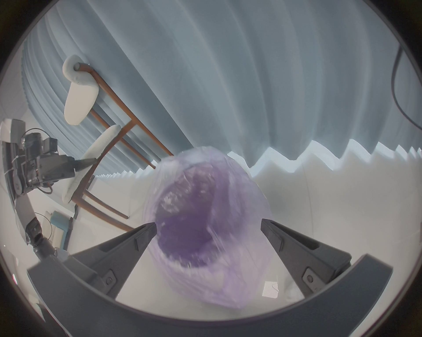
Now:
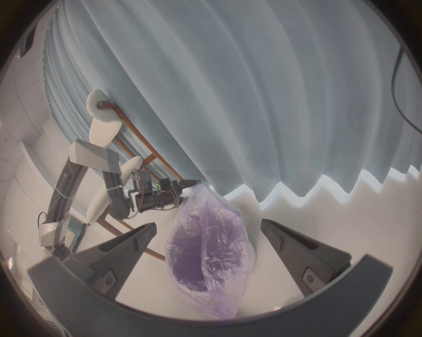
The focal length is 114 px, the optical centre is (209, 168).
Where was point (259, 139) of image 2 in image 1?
[250, 94]
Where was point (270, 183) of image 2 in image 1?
[260, 148]
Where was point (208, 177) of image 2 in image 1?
[194, 143]
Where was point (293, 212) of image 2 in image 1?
[285, 177]
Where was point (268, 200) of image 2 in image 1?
[258, 166]
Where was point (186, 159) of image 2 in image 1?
[170, 126]
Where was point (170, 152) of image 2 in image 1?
[152, 118]
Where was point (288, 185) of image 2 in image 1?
[279, 151]
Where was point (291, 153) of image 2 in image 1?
[283, 112]
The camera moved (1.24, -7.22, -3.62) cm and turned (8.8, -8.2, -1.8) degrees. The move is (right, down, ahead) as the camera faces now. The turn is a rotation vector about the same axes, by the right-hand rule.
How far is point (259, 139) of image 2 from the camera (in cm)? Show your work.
Same point in image 1: (250, 94)
Lens distortion: too large to triangulate
Depth by eye ~ 30.8 cm
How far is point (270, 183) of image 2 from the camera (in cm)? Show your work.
Same point in image 1: (260, 148)
Lens distortion: too large to triangulate
Depth by eye ~ 42.7 cm
